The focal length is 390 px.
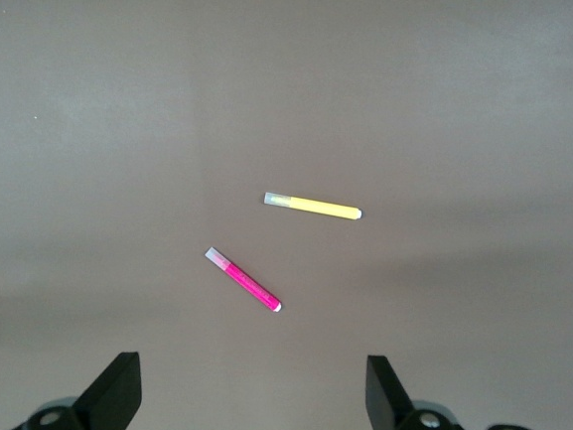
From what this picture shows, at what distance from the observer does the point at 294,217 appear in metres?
0.531

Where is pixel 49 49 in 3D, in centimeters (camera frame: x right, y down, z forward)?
(-30.8, -21.5, 49.6)

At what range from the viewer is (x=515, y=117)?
1.635 ft

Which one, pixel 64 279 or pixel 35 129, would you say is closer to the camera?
pixel 35 129

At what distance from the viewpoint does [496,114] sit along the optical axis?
499mm

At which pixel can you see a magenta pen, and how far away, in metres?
(243, 280), 0.544 metres

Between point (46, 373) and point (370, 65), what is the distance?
2.170 ft

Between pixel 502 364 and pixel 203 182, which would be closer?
pixel 203 182

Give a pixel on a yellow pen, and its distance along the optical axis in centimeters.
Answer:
(313, 207), 52.4 centimeters

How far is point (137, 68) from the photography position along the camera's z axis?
0.498 meters

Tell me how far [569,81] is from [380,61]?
0.240m

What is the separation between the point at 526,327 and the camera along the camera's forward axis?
55.4 centimetres

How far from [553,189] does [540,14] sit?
220 millimetres

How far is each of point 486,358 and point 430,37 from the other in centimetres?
46.0

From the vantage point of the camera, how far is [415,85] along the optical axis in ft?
1.622

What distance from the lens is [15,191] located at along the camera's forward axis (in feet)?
1.750

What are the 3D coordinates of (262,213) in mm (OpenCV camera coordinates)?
(-33, -2, 531)

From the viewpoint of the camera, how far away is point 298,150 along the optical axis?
51.4cm
